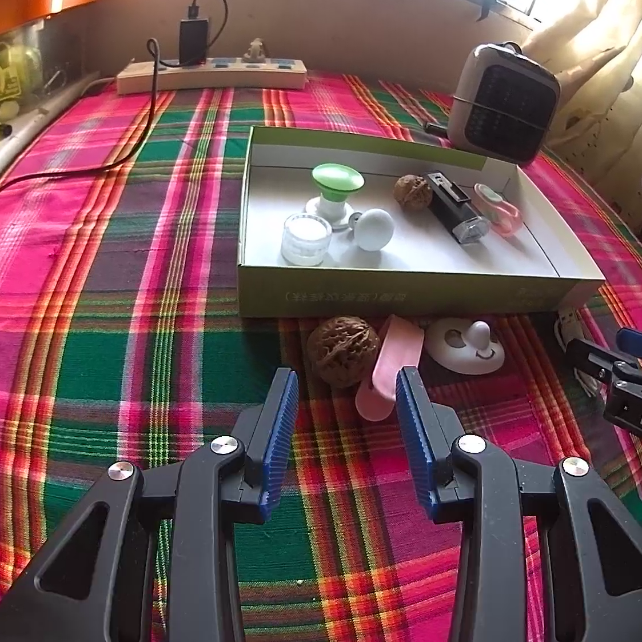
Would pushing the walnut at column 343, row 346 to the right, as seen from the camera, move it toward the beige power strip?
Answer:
No.
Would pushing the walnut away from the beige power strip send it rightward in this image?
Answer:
Yes.
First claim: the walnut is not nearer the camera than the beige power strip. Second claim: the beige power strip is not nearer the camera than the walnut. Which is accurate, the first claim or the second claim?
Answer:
The second claim.
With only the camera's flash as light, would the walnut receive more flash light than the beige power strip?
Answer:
Yes.
